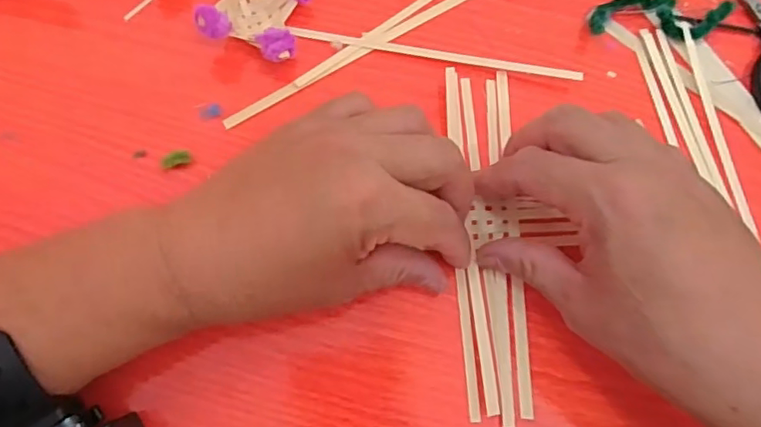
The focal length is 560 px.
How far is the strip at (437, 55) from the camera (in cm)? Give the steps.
Endpoints: (296, 36), (582, 81)
True size: about 15.8 cm
Size in pixels = sqrt((582 - 296)^2 + (81 - 36)^2) = 290 px
Depth = focal length * true size / size in pixels = 560 * 15.8 / 290 = 30.5 cm
